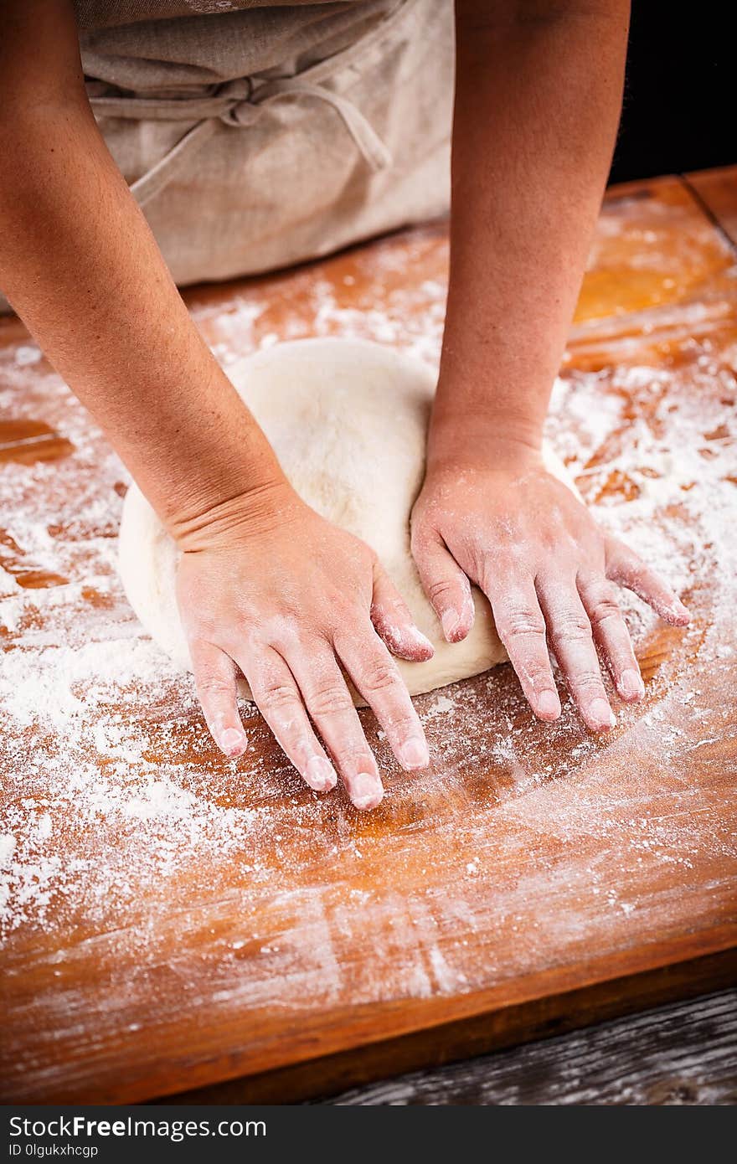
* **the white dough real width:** 0.26 metres
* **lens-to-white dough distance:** 0.81 metres
